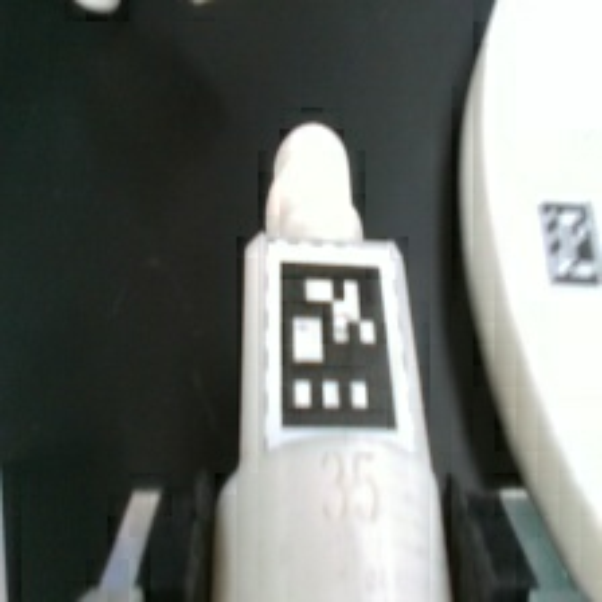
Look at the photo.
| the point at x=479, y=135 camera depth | 0.151 m. |
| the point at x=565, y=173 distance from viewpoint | 0.166 m. |
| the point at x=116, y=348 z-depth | 0.138 m. |
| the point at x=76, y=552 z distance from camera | 0.121 m. |
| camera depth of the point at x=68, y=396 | 0.132 m. |
